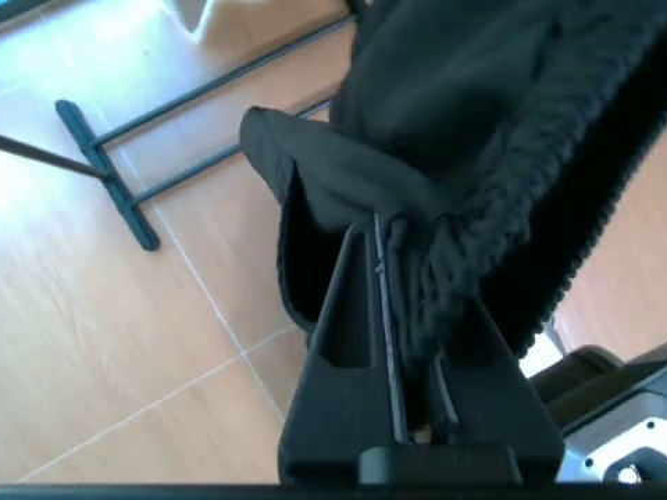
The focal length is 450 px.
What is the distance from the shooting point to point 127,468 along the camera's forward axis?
1.215 m

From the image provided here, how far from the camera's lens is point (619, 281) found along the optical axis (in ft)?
4.411

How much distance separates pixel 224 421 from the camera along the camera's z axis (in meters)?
1.237

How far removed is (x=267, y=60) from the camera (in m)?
1.195

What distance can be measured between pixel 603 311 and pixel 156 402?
4.322 feet

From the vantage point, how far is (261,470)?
1252 millimetres

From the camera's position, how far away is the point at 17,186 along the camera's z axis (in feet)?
3.806

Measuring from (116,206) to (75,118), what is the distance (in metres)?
0.226

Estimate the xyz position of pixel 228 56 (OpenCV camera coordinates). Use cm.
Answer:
(-26.9, -50.2, 118.7)

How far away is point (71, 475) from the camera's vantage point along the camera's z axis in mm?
1200

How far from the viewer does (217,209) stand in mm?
1212

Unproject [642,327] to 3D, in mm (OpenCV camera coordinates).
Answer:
(968, 242, 1361)

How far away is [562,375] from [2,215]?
128.4cm

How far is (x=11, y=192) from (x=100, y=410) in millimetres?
592

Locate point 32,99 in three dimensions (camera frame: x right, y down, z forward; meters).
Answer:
(-0.728, -0.366, 1.138)

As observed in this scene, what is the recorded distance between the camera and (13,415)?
118.2 cm

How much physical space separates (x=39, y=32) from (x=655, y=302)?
73.27 inches

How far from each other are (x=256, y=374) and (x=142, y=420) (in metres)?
0.314
